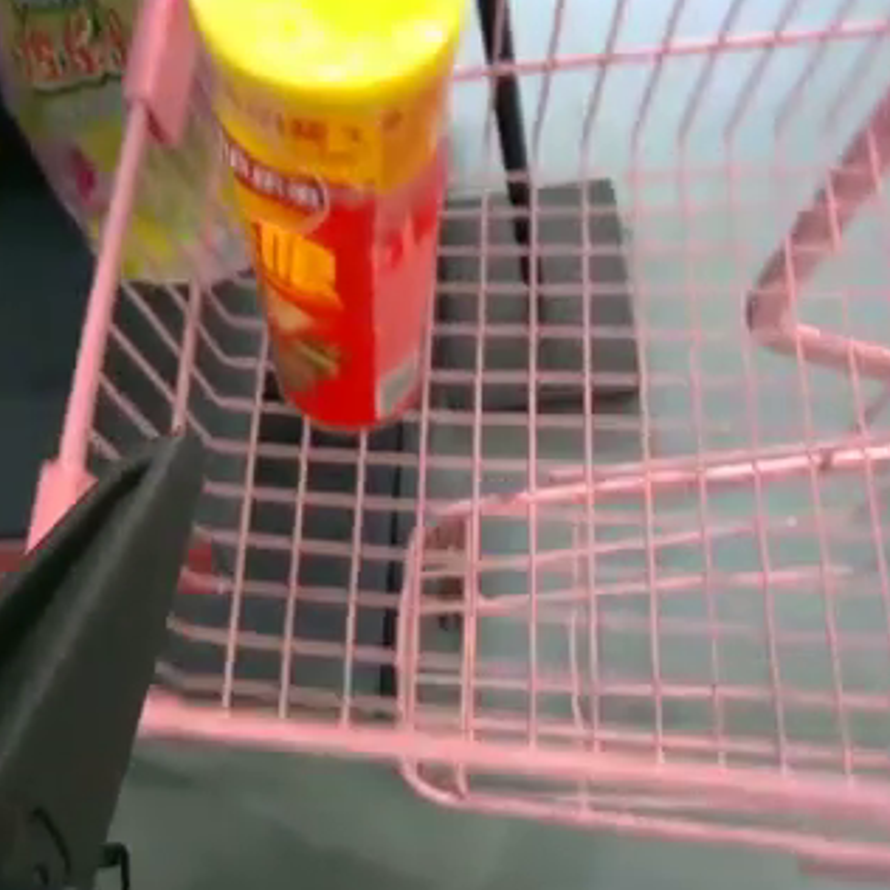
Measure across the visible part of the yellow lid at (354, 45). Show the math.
True size ≈ 5.9 cm
Opposite edges: (207, 45), (454, 45)
Size in the image = 454 - 207 = 247 px
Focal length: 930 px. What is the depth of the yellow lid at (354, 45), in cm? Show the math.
Depth = focal length × true size / size in the image = 930 × 5.9 / 247 = 22.2 cm
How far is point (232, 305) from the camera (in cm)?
57.4
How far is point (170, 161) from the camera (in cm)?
49.6
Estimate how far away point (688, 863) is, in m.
0.88
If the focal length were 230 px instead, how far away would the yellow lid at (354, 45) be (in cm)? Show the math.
Depth = focal length × true size / size in the image = 230 × 5.9 / 247 = 5.5 cm
